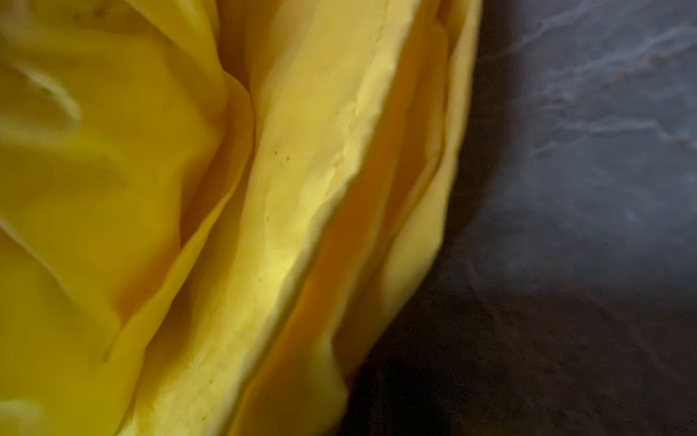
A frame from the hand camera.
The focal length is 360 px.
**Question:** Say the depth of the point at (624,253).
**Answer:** Roughly 2.4 in.

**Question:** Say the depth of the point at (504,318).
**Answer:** Roughly 3.1 in.

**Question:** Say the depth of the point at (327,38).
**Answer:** Roughly 4.1 in.

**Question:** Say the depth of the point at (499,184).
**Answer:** Roughly 3.1 in.

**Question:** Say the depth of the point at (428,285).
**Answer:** Roughly 3.7 in.

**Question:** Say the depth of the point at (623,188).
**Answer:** Roughly 2.4 in.

